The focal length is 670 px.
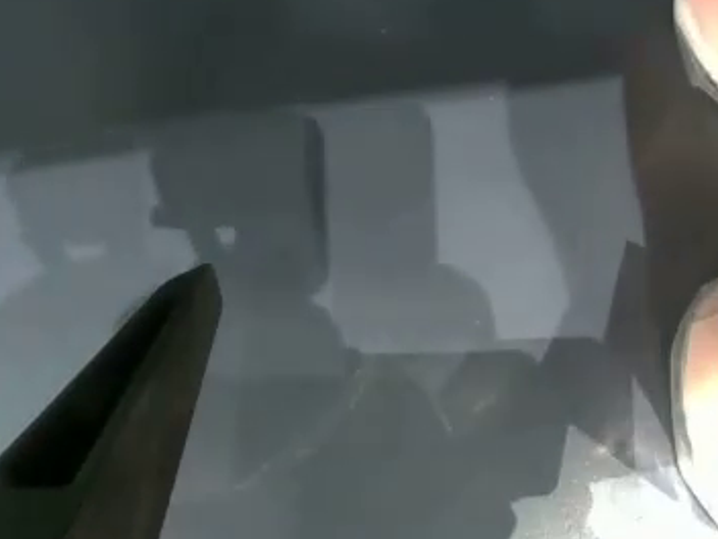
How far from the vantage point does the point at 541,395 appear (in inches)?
6.19

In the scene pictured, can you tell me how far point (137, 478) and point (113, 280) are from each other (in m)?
0.075

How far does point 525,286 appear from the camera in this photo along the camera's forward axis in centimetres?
16.4

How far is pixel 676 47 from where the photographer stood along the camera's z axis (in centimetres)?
18.6

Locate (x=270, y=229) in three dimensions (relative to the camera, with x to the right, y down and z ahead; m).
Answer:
(-0.021, -0.009, 0.165)

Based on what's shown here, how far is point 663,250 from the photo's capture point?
16.9 centimetres

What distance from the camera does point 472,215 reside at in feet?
0.554

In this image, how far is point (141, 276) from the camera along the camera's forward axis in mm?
160

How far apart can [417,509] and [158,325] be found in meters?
0.074

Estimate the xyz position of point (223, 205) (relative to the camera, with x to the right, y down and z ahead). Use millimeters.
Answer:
(-32, -15, 166)

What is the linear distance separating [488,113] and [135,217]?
0.092m

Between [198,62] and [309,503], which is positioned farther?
[198,62]

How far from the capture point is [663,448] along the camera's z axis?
0.508 feet

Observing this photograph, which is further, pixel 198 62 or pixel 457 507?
pixel 198 62

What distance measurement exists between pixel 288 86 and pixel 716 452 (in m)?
0.135

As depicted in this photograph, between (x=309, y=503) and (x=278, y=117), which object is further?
(x=278, y=117)

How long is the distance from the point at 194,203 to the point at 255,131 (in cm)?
2.3

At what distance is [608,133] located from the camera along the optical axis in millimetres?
177

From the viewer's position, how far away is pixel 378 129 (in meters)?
0.174

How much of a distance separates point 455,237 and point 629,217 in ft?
0.155

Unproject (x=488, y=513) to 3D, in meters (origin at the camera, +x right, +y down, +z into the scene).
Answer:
(0.030, 0.056, 0.149)
